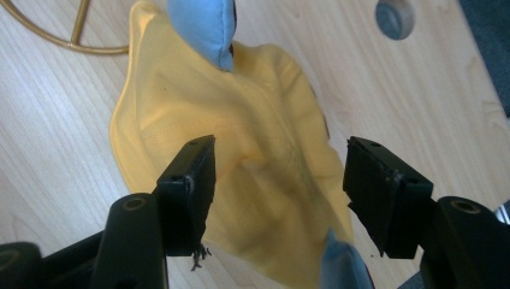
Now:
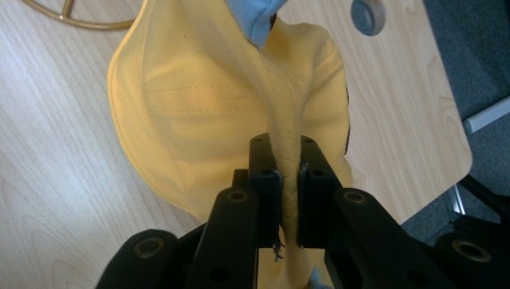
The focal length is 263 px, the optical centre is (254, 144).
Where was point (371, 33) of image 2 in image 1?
[398, 37]
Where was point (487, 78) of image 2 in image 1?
out of view
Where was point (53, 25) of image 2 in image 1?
[63, 53]
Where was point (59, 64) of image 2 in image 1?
[69, 92]
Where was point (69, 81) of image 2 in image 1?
[79, 109]
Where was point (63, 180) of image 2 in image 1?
[74, 213]
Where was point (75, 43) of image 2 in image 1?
[84, 70]
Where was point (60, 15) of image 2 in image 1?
[70, 42]
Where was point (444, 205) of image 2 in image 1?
hidden
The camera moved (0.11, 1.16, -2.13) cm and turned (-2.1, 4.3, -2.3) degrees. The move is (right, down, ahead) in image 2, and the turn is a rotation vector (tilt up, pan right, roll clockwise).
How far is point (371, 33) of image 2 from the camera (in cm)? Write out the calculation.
Match in image 1: (398, 37)
Lens distortion: small
Corrected for the turn = (398, 37) rotated by (2.1, -4.3, 2.3) degrees = (379, 35)
Shift in x = 379 − 371 = 8 px, too small to triangulate
Estimated depth ≈ 30.5 cm
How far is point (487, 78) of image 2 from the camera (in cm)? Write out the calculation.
Match in image 1: out of view, so can't triangulate
Estimated depth ≈ 125.3 cm
